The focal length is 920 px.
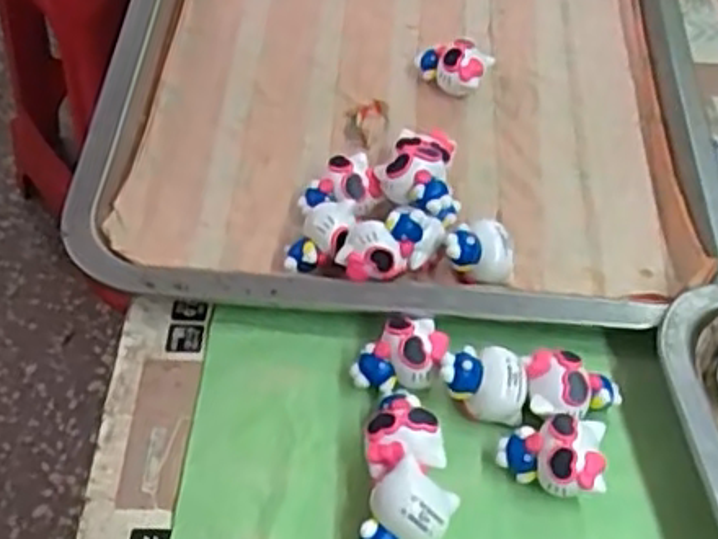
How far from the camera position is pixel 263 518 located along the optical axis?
0.294 meters

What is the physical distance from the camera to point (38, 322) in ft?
4.312

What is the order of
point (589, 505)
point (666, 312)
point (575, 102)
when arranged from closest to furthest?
point (589, 505), point (666, 312), point (575, 102)

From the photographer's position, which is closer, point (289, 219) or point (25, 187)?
point (289, 219)

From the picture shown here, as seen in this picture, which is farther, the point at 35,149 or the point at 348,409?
the point at 35,149

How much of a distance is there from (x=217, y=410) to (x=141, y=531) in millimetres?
50

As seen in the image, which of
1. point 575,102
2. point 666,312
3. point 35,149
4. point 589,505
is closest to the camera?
point 589,505

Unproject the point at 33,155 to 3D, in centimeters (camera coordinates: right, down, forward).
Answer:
(-47.9, -16.7, 136.6)

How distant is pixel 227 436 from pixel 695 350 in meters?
0.173

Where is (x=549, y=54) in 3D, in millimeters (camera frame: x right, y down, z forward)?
(93, -106, 447)

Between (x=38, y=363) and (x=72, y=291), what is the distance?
13.4cm

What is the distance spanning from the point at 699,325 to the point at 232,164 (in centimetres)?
20.2

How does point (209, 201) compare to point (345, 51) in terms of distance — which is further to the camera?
point (345, 51)

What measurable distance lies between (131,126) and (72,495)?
86.5cm

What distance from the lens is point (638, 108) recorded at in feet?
1.422

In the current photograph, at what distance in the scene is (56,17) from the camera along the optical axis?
42.44 inches

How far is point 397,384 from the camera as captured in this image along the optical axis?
32.1 centimetres

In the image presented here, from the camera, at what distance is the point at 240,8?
473 mm

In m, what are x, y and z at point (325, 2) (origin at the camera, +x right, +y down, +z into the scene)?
(-0.017, -0.137, 0.471)

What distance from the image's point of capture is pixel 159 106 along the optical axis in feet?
1.364

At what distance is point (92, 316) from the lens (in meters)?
1.332

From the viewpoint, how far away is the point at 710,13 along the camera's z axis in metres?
0.506

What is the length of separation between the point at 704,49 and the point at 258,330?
11.70 inches
